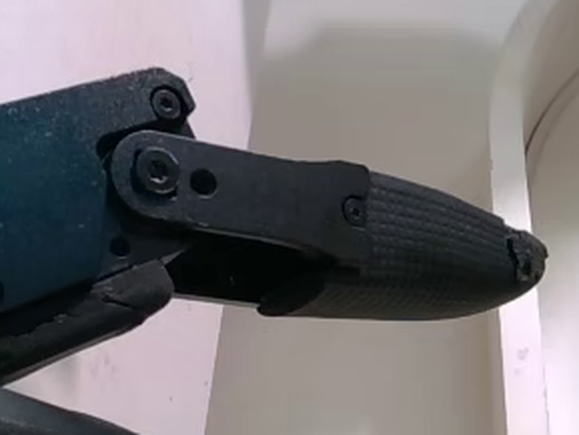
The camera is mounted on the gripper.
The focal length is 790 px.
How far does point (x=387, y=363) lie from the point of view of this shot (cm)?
111.2 centimeters
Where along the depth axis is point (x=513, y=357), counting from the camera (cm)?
80.5 centimeters
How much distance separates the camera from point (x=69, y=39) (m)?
0.445 meters
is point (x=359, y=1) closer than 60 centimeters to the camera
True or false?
False
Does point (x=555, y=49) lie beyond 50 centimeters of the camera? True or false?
True
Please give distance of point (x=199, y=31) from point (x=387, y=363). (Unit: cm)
60.2 centimeters
